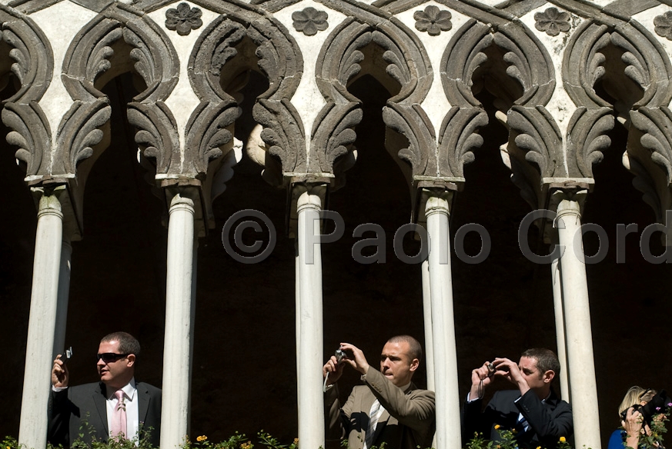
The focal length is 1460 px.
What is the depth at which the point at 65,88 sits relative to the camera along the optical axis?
10.8 meters

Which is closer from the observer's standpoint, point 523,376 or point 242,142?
point 523,376

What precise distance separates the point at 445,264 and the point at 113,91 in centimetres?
473

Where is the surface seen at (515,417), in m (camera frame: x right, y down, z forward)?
(1.21, 1.31, 9.84)

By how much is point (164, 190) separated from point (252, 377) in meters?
3.50

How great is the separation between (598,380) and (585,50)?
3764 millimetres

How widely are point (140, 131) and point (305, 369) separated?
7.33ft

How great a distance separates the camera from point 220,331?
44.8 ft

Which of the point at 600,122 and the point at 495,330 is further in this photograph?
the point at 495,330

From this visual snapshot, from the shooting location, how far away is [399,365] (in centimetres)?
1000

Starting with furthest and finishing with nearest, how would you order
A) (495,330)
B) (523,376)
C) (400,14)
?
(495,330) → (400,14) → (523,376)

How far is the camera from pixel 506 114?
1136 centimetres

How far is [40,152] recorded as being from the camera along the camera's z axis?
10483 millimetres

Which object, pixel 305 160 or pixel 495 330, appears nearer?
pixel 305 160

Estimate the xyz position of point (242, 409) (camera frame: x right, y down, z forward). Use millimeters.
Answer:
(-852, 1693, 13339)

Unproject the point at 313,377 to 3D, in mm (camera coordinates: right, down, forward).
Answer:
(-149, 1026, 9746)

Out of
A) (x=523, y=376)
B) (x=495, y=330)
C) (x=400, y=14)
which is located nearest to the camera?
(x=523, y=376)

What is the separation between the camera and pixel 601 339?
1388 centimetres

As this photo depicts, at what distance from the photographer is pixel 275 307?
13.8 meters

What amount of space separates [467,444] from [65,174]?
340 cm

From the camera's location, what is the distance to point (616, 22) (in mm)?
11302

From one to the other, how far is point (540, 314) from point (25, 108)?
18.5ft

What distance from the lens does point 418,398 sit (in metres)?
9.80
